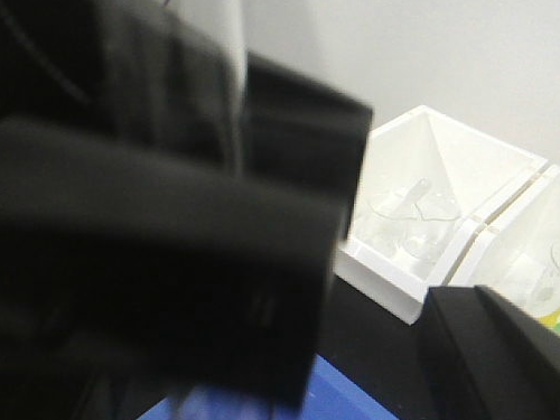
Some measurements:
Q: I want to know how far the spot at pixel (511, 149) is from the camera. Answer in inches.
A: 26.0 in
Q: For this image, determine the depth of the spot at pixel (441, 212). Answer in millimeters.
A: 668 mm
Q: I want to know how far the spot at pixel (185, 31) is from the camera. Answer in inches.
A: 4.2 in
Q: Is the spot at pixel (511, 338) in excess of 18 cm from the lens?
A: No
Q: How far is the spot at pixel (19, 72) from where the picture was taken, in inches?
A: 4.4 in
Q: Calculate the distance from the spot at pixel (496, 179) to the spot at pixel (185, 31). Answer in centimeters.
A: 58.0 cm
